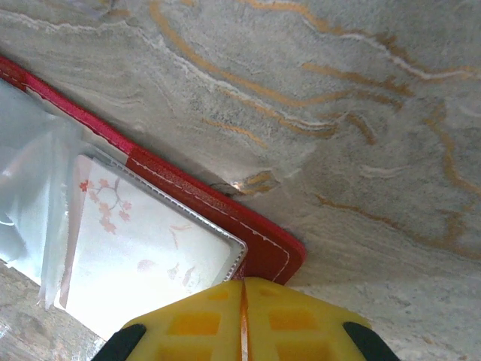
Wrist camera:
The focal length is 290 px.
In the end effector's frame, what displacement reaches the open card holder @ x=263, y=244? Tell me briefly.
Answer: 0.2 in to the right, 0.8 in up and 0.0 in back from the fingertips.
